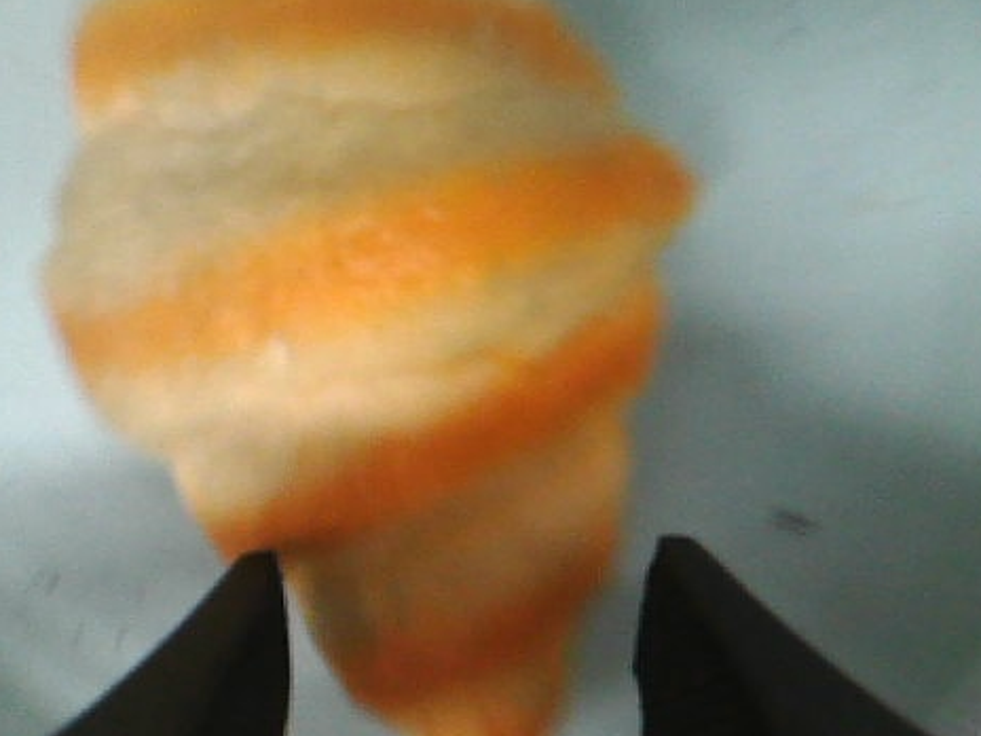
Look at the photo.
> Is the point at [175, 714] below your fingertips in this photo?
yes
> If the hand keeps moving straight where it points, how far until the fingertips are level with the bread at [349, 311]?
~1.2 cm
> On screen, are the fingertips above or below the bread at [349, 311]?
below
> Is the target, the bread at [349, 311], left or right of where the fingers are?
left
